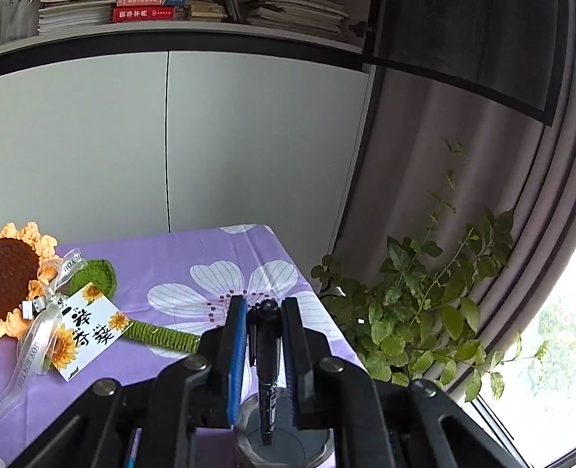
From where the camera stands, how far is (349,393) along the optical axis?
65 millimetres

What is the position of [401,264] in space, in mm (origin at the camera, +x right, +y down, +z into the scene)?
(217, 58, 542)

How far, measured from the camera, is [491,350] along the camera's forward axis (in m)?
0.55

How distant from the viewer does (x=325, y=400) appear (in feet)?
0.23

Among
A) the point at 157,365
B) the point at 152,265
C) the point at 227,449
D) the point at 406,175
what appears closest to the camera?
the point at 227,449

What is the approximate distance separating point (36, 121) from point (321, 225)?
844 mm

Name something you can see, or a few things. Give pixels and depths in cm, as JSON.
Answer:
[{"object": "printed card", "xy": [89, 331], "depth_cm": 27.0}]

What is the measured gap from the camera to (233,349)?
84 millimetres

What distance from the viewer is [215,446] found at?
0.23m

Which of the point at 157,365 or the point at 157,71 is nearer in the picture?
the point at 157,365

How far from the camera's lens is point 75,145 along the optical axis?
0.49 meters

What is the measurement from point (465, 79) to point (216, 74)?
1.739 ft

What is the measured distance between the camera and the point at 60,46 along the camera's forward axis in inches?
14.74

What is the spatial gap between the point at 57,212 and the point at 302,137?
0.64 m

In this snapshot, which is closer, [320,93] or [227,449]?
[227,449]

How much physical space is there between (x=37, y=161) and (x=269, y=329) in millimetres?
663

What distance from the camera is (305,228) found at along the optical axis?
0.93m

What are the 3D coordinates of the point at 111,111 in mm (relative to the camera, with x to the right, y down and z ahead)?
(-357, -251, 496)
